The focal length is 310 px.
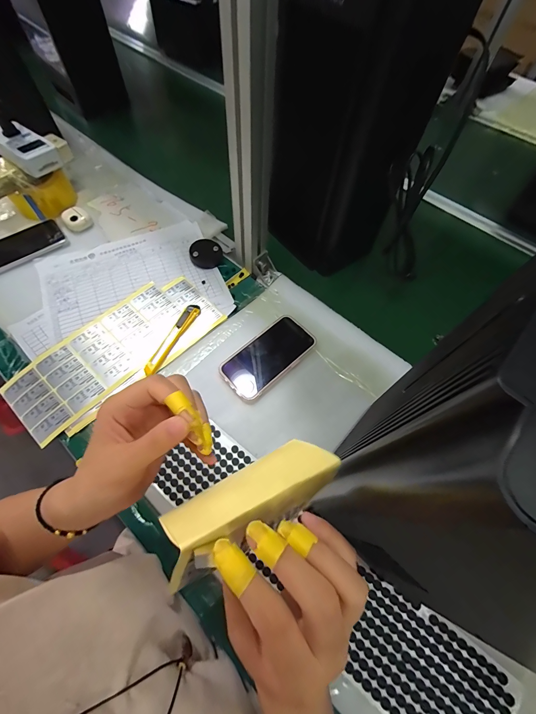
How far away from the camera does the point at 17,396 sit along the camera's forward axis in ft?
1.451

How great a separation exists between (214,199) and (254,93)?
796mm

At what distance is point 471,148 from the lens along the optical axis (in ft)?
2.892

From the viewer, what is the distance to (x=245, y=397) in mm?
443

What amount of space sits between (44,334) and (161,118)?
77.1 centimetres

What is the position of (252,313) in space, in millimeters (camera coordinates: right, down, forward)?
(-26, -74, 515)

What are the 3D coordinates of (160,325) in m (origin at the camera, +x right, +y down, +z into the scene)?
(-0.177, -0.053, 0.502)

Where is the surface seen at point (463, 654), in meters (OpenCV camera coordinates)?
(0.210, 0.318, 0.327)

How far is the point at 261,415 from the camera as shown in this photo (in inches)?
17.24

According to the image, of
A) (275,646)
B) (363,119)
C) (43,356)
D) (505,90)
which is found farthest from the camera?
(505,90)

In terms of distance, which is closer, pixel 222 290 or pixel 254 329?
pixel 254 329

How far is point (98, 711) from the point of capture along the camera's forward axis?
181 millimetres

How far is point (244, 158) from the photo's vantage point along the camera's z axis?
39.3 centimetres

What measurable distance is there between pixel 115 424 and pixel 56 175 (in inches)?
23.94

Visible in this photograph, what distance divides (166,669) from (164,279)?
500mm

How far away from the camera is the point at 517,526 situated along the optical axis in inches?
13.66

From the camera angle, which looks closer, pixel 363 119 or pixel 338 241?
pixel 363 119

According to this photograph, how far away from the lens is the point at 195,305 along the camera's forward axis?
0.520m

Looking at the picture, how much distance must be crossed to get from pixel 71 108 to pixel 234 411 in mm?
949

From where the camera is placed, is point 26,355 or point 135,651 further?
point 26,355

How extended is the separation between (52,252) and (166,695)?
63.3cm

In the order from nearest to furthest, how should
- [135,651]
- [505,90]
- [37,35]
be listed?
[135,651]
[37,35]
[505,90]

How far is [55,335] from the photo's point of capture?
481 mm
